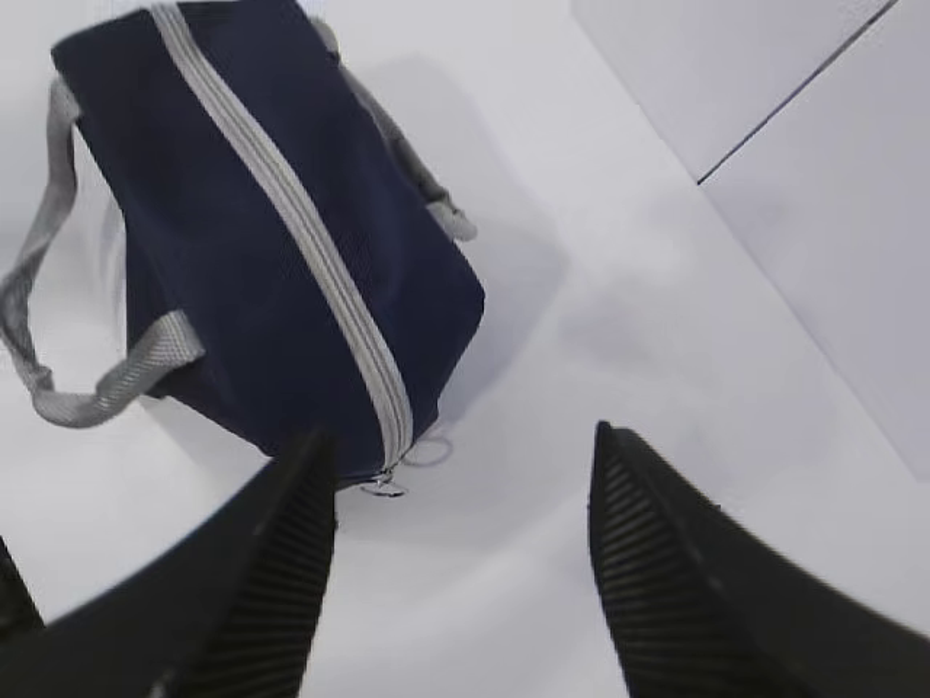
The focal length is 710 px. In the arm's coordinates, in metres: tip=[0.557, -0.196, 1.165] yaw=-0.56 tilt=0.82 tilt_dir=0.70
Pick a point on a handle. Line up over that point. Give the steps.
Handle: at (169, 345)
Going straight down, the gripper lands at: (272, 550)
Offset right in the picture: about -0.059 m
Offset up in the picture: about 0.064 m
Picture right, in the arm's axes = (cos(yaw), sin(yaw)) = (cos(-0.56), sin(-0.56)) = (0.847, -0.531)
Picture up, in the arm's axes = (-sin(yaw), cos(yaw)) = (0.531, 0.847)
Move = offset right * picture right + offset up * picture up = -0.059 * (0.847, -0.531) + 0.064 * (0.531, 0.847) = (-0.016, 0.086) m
Goal = tip + move = (0.557, -0.196) + (-0.016, 0.086) = (0.541, -0.110) m
Distance to move = sqrt((-0.016)^2 + 0.086^2) = 0.087 m
Lined up before the move (within 0.02 m)? 0.087 >= 0.02, so no
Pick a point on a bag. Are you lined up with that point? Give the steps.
Bag: at (305, 297)
Going straight down, the gripper lands at: (272, 550)
Offset right in the picture: about -0.013 m, ignoring height (the point only appears right of the landing spot because of the viewpoint)
Offset up in the picture: about 0.085 m
Picture right, in the arm's axes = (cos(yaw), sin(yaw)) = (cos(-0.56), sin(-0.56)) = (0.847, -0.531)
Picture up, in the arm's axes = (-sin(yaw), cos(yaw)) = (0.531, 0.847)
Move = offset right * picture right + offset up * picture up = -0.013 * (0.847, -0.531) + 0.085 * (0.531, 0.847) = (0.034, 0.079) m
Goal = tip + move = (0.557, -0.196) + (0.034, 0.079) = (0.591, -0.117) m
Distance to move = sqrt(0.034^2 + 0.079^2) = 0.086 m
Lined up (within 0.02 m)? 0.086 >= 0.02, so no
